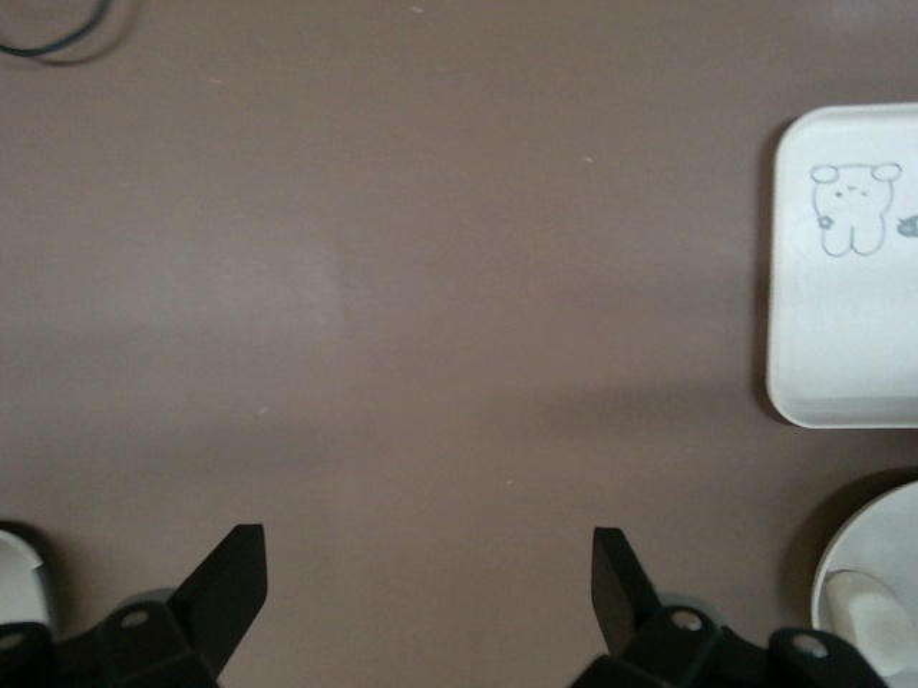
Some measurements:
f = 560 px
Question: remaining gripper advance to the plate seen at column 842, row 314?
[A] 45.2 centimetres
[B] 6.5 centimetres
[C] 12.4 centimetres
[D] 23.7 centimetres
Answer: D

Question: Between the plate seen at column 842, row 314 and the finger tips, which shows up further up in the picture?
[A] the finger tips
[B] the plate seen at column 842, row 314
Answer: B

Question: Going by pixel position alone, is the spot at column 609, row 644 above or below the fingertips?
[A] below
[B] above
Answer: A

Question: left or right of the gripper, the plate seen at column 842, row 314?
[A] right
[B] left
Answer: A

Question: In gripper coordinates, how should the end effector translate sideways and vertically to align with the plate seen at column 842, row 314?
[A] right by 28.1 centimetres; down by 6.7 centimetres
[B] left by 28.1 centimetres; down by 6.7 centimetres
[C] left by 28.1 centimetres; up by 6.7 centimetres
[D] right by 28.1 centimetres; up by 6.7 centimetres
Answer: D

